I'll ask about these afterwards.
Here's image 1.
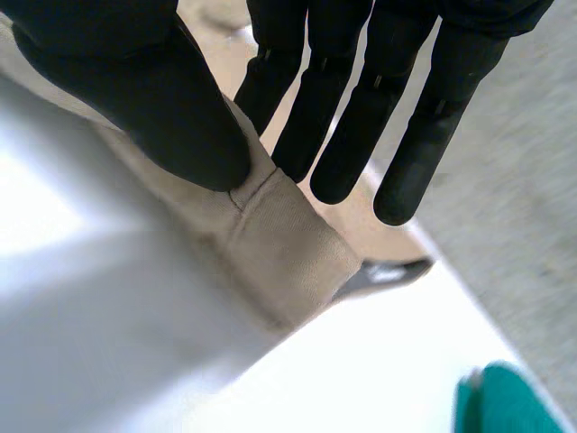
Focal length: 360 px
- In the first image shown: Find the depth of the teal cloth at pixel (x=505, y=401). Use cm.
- It's roughly 28.5 cm from the lens.
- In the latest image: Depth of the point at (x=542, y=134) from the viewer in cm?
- Maybe 49.2 cm.
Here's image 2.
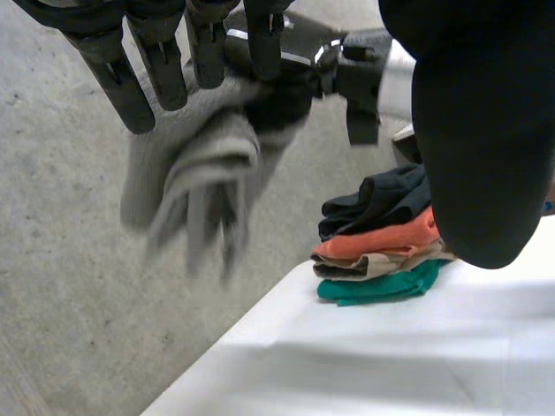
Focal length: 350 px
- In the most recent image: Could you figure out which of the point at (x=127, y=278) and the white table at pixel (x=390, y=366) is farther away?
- Farther: the point at (x=127, y=278)
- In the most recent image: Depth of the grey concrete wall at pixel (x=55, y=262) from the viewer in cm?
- Around 55.7 cm.
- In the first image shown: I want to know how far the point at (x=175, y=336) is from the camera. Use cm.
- 16.9 cm from the camera.
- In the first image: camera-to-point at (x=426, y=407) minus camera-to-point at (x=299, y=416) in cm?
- It's 8.5 cm farther away.
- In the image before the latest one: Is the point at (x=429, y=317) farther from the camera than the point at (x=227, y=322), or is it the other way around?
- The point at (x=429, y=317) sits farther back.
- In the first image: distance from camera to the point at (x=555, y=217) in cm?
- Close to 49.6 cm.
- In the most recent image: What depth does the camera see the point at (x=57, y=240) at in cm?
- About 56.8 cm from the camera.
